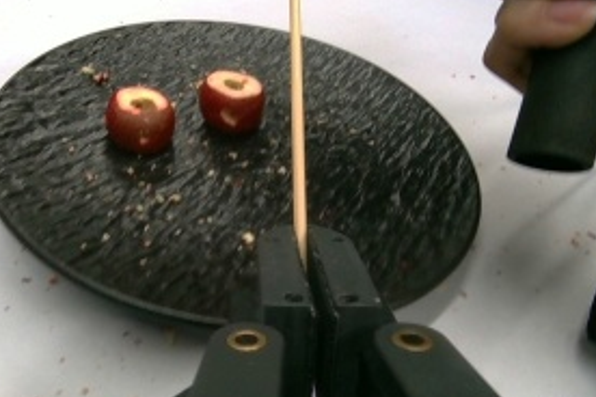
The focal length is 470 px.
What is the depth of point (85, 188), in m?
0.176
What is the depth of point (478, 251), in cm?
20.4
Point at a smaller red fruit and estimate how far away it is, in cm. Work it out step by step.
Pixel: (141, 108)
Endpoints: (106, 120), (173, 120)
Size in pixels = 173 − 106 = 67 px
Actual size ≈ 2.8 cm
Distance = focal length × actual size / size in pixels = 470 × 2.8 / 67 = 19.6 cm
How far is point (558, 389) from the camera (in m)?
0.161
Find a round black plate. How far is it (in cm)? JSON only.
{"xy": [137, 223], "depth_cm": 17.0}
